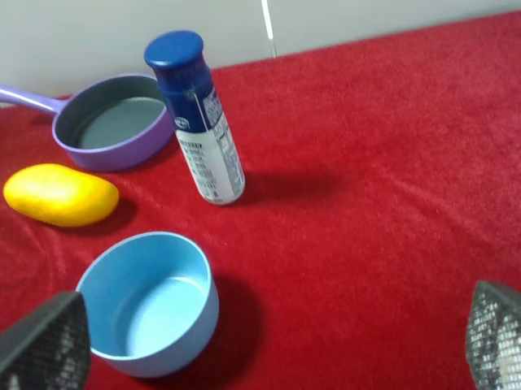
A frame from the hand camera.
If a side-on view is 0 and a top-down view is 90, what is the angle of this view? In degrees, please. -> 47
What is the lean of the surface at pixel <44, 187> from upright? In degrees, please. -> 75
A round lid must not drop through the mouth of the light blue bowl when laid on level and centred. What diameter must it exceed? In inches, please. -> 4.3
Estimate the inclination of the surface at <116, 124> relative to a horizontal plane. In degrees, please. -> 1
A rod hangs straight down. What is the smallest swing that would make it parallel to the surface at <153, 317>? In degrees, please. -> 89
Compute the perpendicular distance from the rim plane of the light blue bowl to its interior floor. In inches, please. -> 2.1
